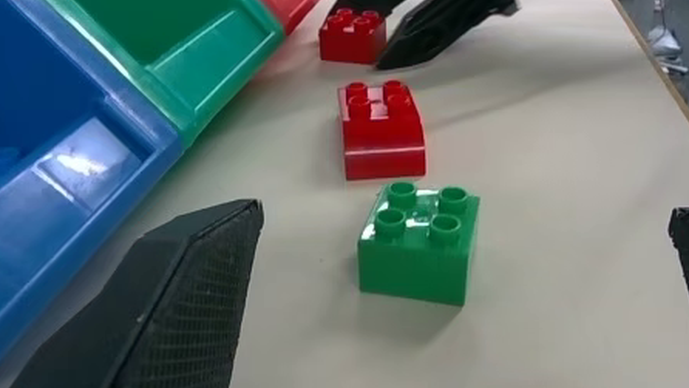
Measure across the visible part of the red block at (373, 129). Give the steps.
Real size ~ 3.2 cm
Opposite edges: (342, 132), (421, 127)
Apparent size = sqrt((421 - 342)**2 + (132 - 127)**2) = 79 px
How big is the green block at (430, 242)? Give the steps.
Real size ~ 3.2 cm
Opposite edges: (362, 232), (471, 248)
Apparent size = sqrt((471 - 362)**2 + (248 - 232)**2) = 110 px
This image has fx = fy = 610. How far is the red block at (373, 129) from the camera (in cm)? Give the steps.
Depth = focal length * real size / apparent size = 610 * 3.2 / 79 = 24.7 cm
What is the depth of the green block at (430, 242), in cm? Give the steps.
Depth = focal length * real size / apparent size = 610 * 3.2 / 110 = 17.7 cm
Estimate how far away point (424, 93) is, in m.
0.315
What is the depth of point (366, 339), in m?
0.171
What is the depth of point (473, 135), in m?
0.278
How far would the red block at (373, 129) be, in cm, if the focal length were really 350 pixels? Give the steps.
Depth = focal length * real size / apparent size = 350 * 3.2 / 79 = 14.2 cm
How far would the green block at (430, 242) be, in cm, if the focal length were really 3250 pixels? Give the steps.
Depth = focal length * real size / apparent size = 3250 * 3.2 / 110 = 94.5 cm
